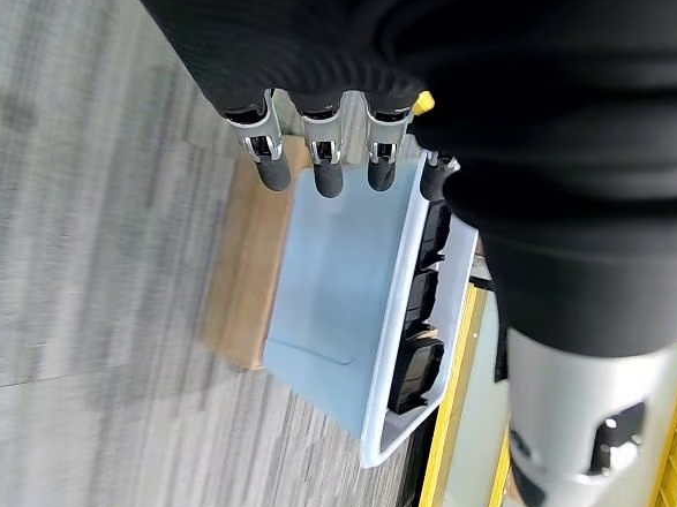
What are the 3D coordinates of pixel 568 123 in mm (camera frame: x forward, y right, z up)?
(48, 31, 17)

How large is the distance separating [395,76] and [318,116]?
0.058 metres

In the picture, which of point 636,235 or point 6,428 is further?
point 6,428

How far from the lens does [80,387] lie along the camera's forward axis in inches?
21.30

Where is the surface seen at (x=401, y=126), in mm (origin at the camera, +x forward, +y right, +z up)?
(145, 25, 50)

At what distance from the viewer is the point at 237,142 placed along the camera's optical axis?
667 millimetres

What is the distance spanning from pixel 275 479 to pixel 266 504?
0.218 feet

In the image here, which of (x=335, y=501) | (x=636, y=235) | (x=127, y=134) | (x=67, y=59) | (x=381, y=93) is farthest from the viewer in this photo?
(x=335, y=501)

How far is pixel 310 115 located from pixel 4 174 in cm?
47.7

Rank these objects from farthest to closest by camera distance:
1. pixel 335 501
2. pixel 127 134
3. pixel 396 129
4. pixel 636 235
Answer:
pixel 335 501 → pixel 127 134 → pixel 396 129 → pixel 636 235

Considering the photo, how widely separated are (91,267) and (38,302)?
0.073 m

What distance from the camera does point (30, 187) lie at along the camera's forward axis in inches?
17.78

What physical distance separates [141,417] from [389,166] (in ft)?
2.191

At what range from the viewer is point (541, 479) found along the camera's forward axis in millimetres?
76

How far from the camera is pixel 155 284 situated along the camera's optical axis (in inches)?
23.58

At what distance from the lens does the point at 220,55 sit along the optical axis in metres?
0.084

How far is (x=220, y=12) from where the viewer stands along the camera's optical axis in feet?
0.230

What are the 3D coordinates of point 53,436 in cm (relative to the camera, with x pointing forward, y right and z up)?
(52.5, -41.1, -26.5)

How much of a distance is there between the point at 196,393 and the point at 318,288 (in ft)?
1.188

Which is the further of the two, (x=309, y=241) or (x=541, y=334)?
(x=309, y=241)

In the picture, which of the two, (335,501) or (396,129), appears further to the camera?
(335,501)

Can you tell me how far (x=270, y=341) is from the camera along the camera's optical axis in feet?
2.023

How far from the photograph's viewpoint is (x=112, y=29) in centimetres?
48.8
